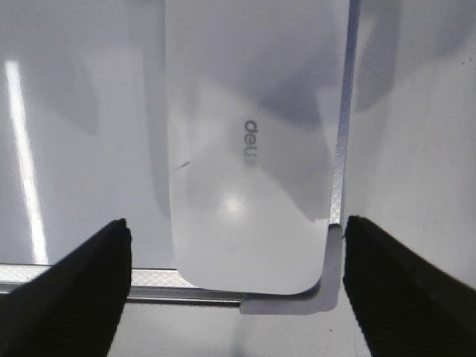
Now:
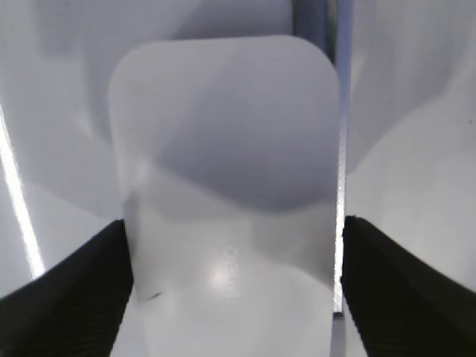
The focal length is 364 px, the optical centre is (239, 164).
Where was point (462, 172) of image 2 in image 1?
[454, 109]
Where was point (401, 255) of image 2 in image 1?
on the gripper
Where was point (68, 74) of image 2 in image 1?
out of view
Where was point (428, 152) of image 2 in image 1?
[424, 88]
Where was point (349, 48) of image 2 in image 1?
out of view
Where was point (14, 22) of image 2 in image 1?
out of view
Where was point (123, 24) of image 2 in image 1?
out of view
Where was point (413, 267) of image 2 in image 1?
on the gripper
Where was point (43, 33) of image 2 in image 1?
out of view
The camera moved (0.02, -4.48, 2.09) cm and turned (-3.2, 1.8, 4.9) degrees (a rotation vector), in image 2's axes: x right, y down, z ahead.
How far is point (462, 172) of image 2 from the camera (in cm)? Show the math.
Same point in image 1: (454, 109)
Lens distortion: small
Without the rotation = (454, 109) rotated by (3.2, -1.8, -4.9) degrees = (435, 72)
Shift in y = 72 − 172 = -100 px
Pixels from centre = 72 − 164 = -92 px
Depth = (focal length × move down − pixels from centre × move ahead) ÷ shift = (364 × (-4.48) − (-92) × 2.09) ÷ (-100) = (-1630.72 − (-192.28)) ÷ (-100) = -1438.44 ÷ (-100) = 14.4 cm
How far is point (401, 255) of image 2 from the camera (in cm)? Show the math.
Same point in image 1: it moves with the camera, so can't triangulate
Estimated depth ≈ 9.2 cm
